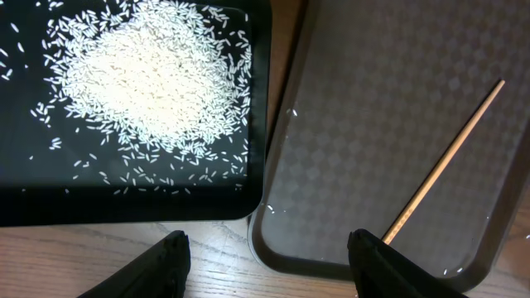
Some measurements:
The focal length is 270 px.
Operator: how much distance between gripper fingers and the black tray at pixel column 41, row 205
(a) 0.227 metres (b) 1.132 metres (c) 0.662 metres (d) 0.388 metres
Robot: (a)
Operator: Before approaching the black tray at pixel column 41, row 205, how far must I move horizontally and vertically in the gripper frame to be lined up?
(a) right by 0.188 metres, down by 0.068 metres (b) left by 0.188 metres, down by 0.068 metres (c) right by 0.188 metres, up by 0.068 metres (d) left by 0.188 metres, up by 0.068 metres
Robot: (b)
